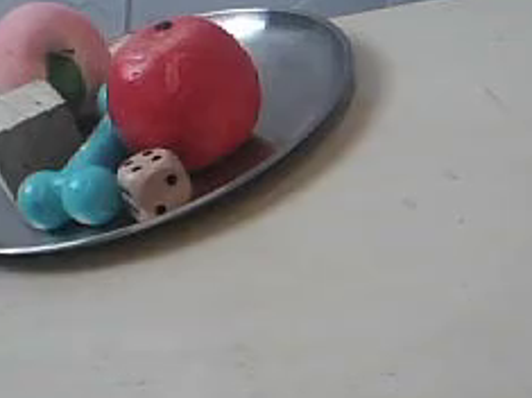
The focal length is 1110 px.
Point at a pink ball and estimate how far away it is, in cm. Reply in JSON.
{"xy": [32, 30], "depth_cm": 65.6}
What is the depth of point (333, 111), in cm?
59.8
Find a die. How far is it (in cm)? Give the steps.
Location: (152, 177)
Endpoints: (124, 192), (186, 172)
Apparent size = √((186 - 124)² + (192 - 172)²) = 65 px
Actual size ≈ 3.2 cm
Depth = focal length · actual size / apparent size = 1110 · 3.2 / 65 = 54.6 cm
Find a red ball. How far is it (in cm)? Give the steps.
Location: (184, 87)
Endpoints: (140, 29), (224, 155)
Apparent size = √((224 - 140)² + (155 - 29)²) = 151 px
Actual size ≈ 8.0 cm
Depth = focal length · actual size / apparent size = 1110 · 8.0 / 151 = 58.8 cm
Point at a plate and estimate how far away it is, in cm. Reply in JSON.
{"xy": [299, 50], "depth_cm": 67.8}
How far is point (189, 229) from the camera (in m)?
0.546
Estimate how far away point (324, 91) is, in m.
0.622
